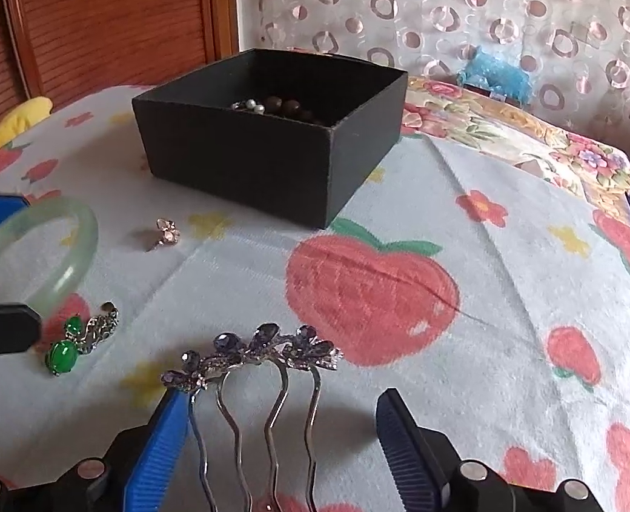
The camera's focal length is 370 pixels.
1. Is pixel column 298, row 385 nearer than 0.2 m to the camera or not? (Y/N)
Y.
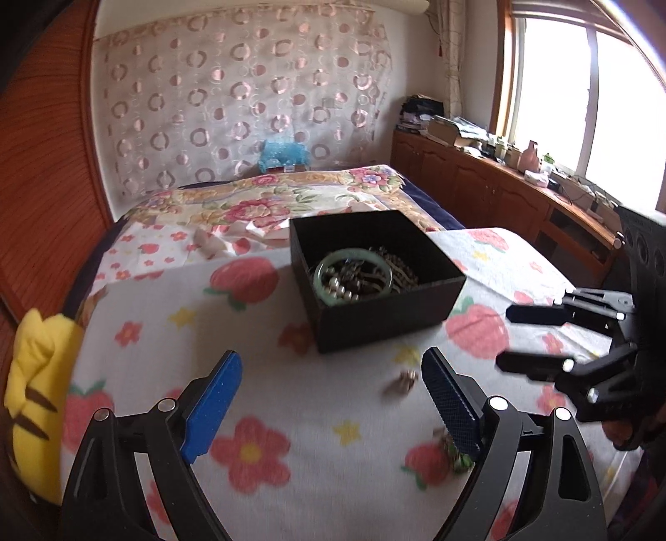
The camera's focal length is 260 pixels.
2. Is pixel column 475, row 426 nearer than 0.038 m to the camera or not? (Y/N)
N.
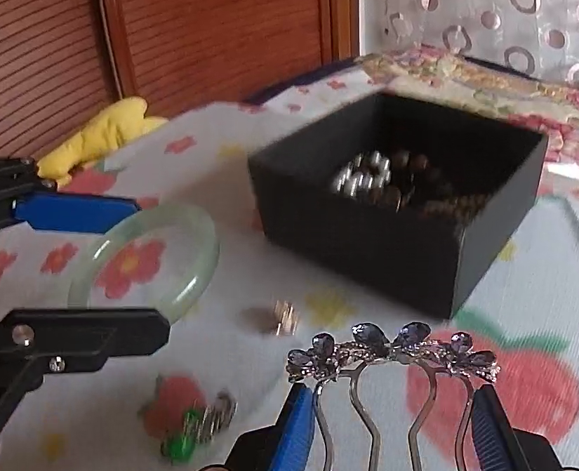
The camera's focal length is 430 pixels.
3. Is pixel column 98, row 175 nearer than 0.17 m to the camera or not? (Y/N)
N.
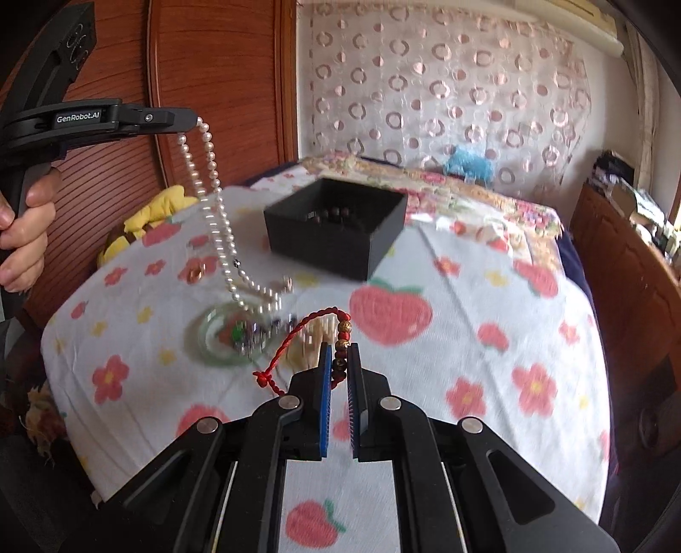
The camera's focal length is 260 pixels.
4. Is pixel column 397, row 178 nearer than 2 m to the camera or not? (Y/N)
Y.
